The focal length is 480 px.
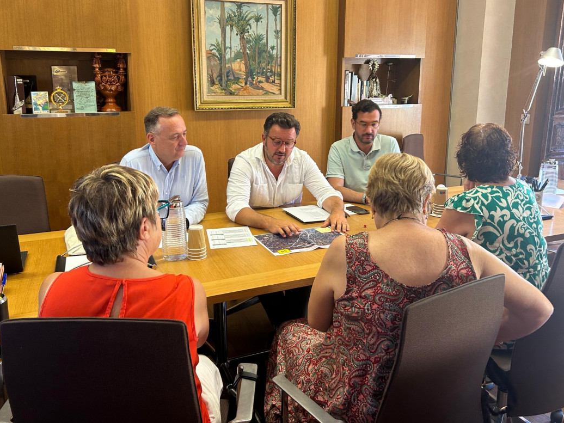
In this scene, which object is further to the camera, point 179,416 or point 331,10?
point 331,10

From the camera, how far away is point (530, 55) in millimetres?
4520

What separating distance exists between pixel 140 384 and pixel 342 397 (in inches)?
23.8

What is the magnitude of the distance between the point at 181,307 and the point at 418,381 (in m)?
0.61

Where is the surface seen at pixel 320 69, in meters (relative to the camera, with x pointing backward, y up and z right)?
(-4.45, 1.32, 0.36)

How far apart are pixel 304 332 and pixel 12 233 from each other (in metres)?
1.14

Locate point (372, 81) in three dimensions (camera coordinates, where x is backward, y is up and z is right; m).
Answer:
(-4.67, 1.26, 0.88)

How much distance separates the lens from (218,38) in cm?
399

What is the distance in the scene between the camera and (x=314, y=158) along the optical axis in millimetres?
4618

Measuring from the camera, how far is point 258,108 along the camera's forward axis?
4265 millimetres

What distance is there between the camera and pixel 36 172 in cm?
343

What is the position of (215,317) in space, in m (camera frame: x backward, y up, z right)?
(-2.06, -0.46, -0.28)

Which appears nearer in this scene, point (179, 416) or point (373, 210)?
point (179, 416)

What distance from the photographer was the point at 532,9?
445 centimetres

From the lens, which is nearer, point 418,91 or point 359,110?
point 359,110

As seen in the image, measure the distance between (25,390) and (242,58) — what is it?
3.55m

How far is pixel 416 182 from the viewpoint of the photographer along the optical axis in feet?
4.49

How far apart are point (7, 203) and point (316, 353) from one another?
190cm

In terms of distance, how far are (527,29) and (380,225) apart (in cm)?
408

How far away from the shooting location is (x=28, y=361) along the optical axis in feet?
3.20

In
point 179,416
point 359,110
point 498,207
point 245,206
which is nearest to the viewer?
point 179,416

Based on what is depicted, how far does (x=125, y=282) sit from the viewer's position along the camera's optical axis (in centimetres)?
117

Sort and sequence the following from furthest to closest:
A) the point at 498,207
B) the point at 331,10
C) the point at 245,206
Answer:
the point at 331,10
the point at 245,206
the point at 498,207
